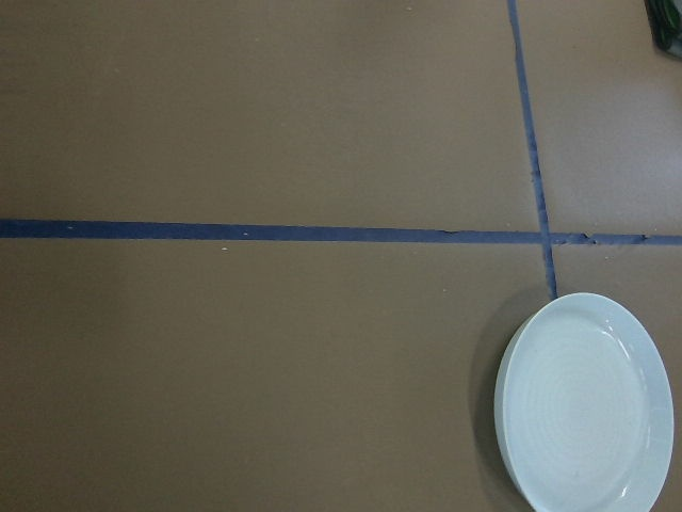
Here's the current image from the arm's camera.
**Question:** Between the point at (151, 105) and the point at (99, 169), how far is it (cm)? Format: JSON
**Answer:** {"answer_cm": 5.1}

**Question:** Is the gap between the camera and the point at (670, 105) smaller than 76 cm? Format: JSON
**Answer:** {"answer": true}

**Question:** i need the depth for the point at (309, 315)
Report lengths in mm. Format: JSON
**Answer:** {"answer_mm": 321}

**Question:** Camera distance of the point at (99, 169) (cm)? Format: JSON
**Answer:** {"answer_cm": 28.2}

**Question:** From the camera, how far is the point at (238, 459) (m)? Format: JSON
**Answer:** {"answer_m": 0.289}

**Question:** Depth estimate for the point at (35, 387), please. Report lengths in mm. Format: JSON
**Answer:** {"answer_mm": 254}

